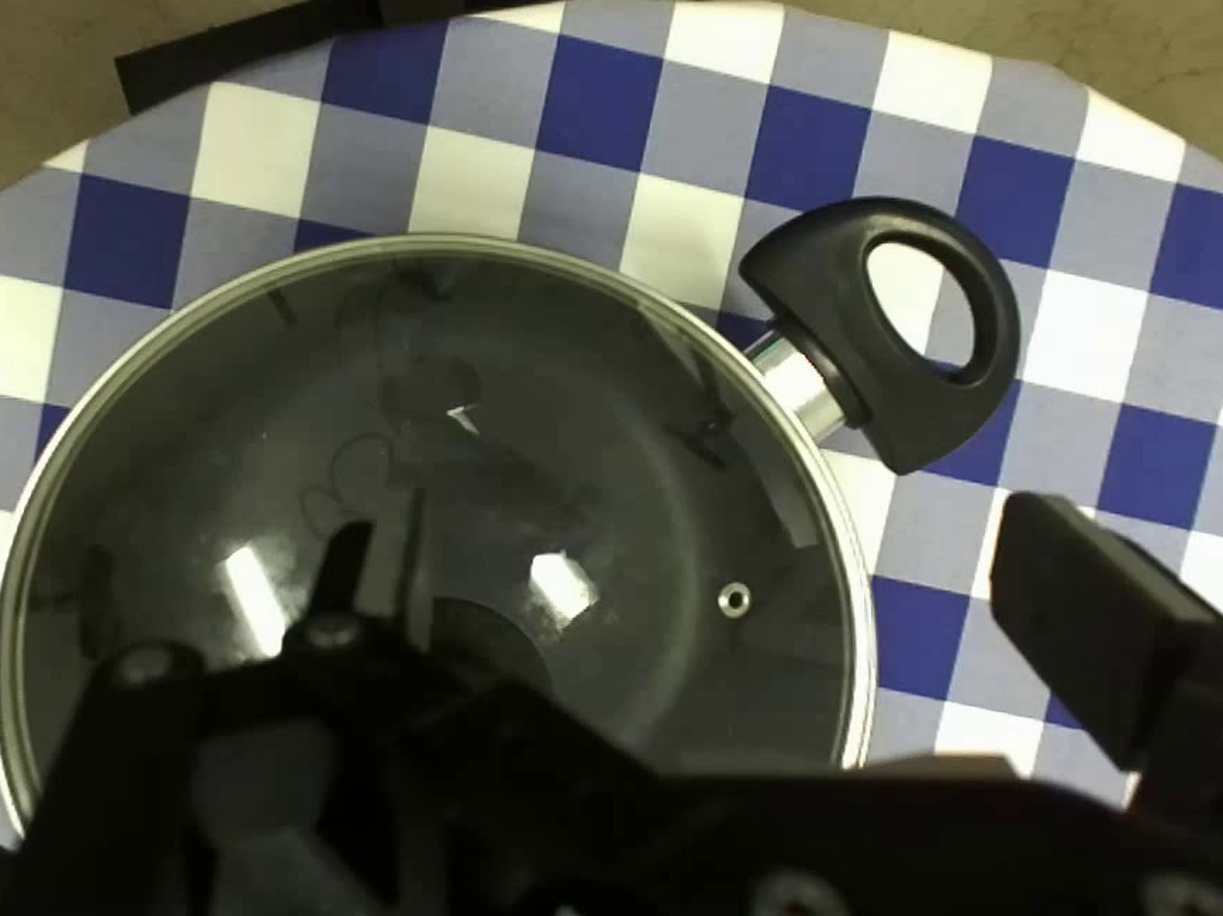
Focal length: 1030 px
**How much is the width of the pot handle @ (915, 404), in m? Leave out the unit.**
0.056

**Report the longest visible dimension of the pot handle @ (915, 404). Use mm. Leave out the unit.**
78

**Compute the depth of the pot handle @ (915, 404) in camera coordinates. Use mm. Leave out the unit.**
288

